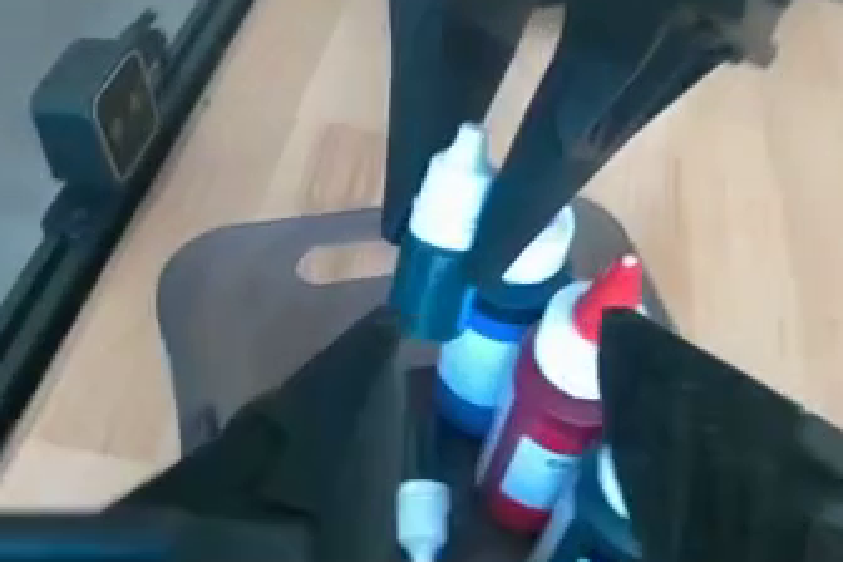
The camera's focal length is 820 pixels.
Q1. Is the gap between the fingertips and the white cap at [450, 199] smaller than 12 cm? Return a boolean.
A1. True

